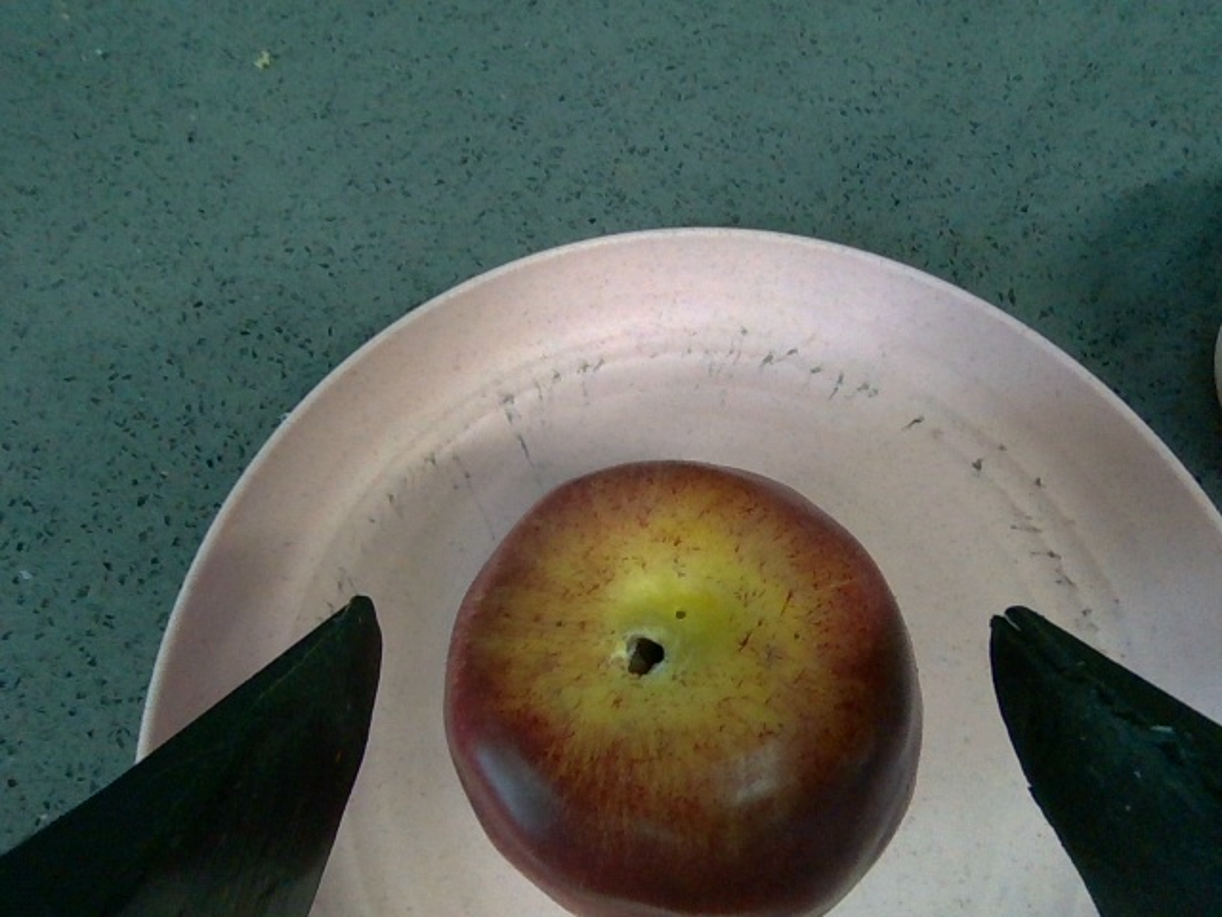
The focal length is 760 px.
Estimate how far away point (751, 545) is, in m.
0.11
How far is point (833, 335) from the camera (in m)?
0.19
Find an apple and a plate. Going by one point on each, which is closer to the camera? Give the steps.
Apple: at (684, 696), depth ≈ 9.8 cm
Plate: at (999, 482), depth ≈ 18.4 cm
Comparison: 9.8 < 18.4
Closer: apple
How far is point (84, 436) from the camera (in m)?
0.20
